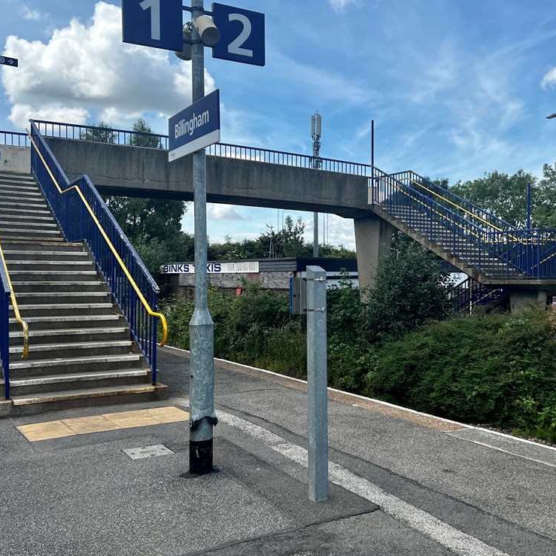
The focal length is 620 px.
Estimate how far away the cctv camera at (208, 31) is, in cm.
548.4
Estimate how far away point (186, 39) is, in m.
5.82
